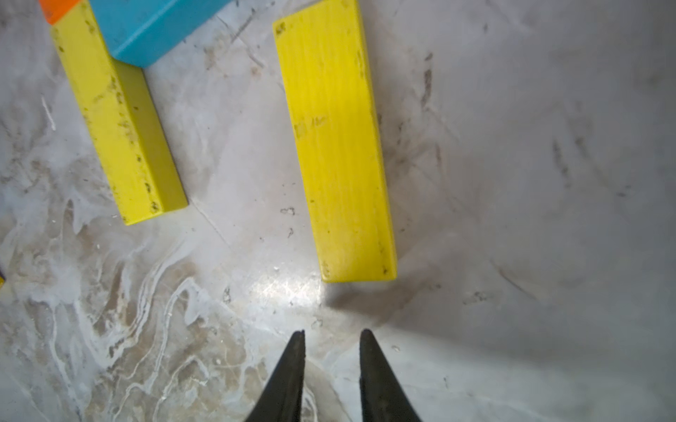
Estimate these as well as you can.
depth at the spot at pixel (244, 291):
12 cm
camera range to the spot at pixel (202, 69):
11 cm
the spot at pixel (587, 81) camera range:
7 cm
the spot at pixel (473, 287) or the spot at pixel (54, 66) in front:
the spot at pixel (473, 287)
